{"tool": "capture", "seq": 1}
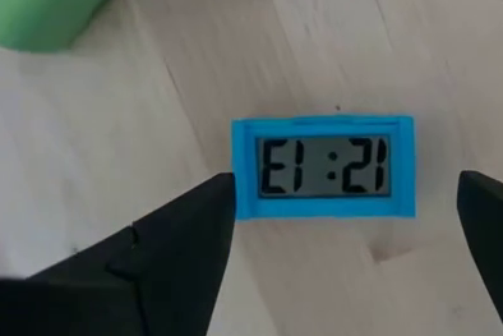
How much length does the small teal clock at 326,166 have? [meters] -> 0.062 m.
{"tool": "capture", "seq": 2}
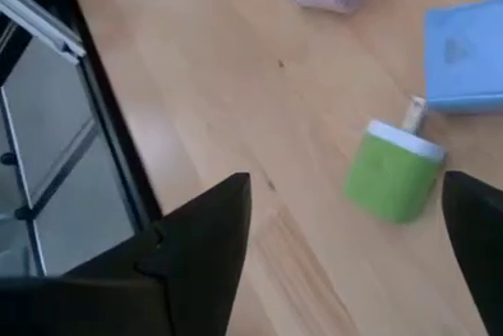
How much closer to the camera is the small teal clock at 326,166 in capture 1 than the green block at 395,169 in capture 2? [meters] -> 0.033 m.
